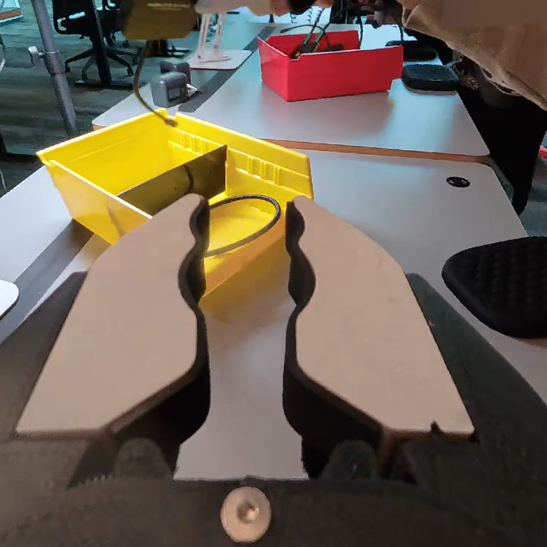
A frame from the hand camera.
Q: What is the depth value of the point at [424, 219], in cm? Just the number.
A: 58.7
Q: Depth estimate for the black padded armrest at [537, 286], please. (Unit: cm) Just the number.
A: 46.2
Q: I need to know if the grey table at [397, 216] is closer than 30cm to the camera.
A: nope
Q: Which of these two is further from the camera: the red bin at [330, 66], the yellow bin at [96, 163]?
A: red bin
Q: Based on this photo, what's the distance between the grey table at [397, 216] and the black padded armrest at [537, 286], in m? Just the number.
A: 0.191
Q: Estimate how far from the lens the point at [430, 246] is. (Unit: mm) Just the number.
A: 543
